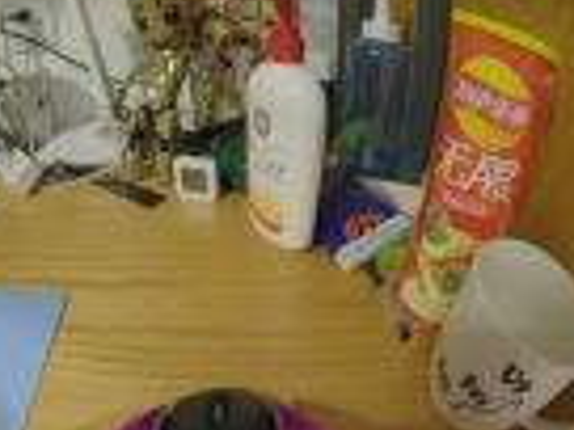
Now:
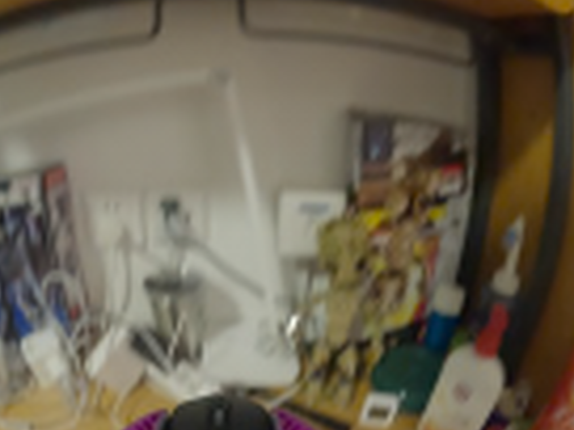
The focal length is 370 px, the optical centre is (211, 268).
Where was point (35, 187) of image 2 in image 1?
out of view
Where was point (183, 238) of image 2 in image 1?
[30, 41]
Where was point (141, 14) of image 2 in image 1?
out of view
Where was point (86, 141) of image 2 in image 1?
out of view
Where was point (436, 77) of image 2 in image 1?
out of view
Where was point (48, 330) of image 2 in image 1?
out of view
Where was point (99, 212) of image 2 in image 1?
out of view
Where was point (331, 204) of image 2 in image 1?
out of view
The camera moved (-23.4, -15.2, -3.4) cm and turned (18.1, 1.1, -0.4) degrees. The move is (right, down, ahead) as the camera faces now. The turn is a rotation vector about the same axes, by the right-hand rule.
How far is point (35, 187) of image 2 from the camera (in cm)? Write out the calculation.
Match in image 1: out of view, so can't triangulate
Depth ≈ 45.3 cm
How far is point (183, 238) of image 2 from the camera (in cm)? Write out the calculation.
Match in image 1: (30, 41)
Lens distortion: too large to triangulate
Depth ≈ 55.5 cm
